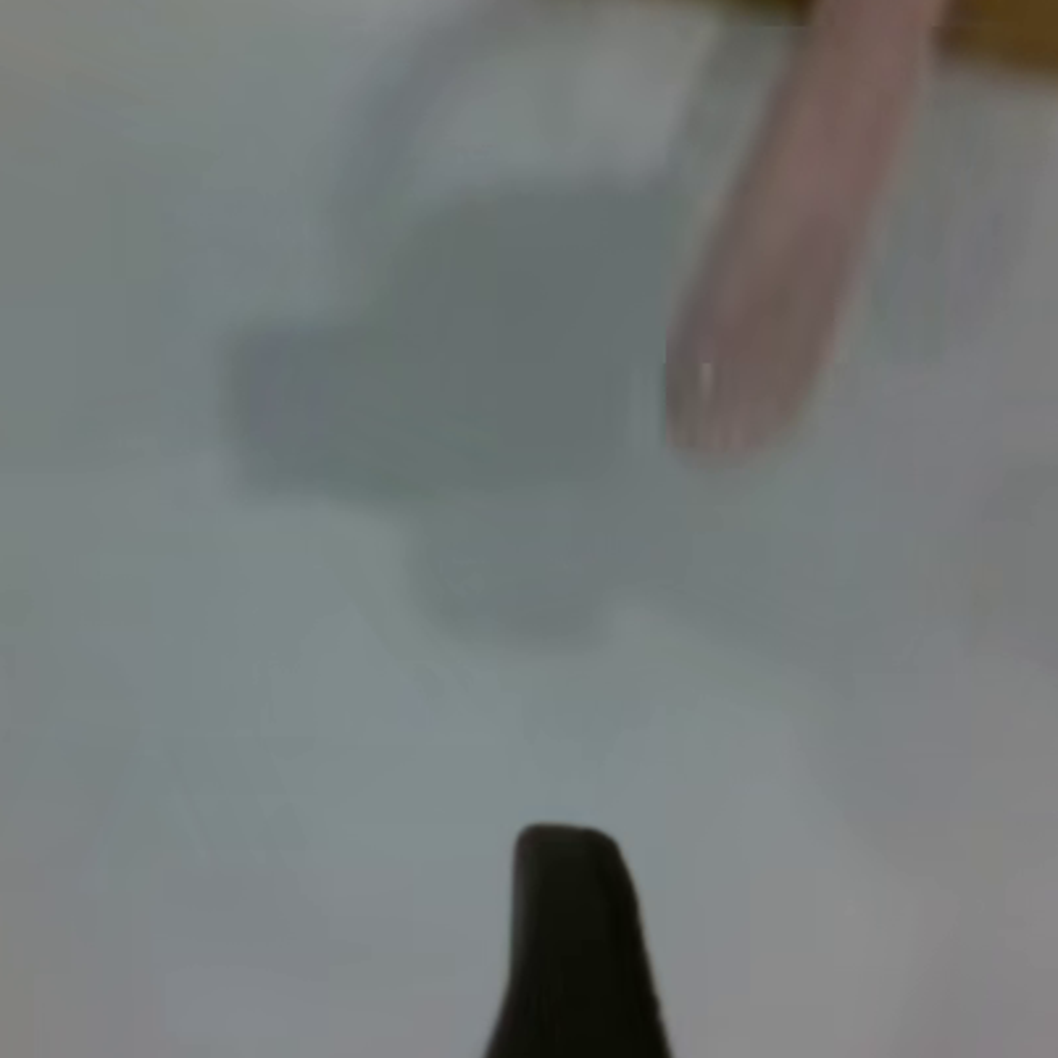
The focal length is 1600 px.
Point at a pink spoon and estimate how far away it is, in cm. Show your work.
Position in the image: (764, 306)
Opposite edges: (769, 123), (888, 173)
Span in the image = √((888 − 769)² + (173 − 123)²) = 129 px
True span ≈ 1.2 cm
Depth = focal length × true span / span in the image = 1600 × 1.2 / 129 = 14.9 cm
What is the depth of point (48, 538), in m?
0.209
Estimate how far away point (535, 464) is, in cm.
20.1
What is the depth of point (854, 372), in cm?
19.5
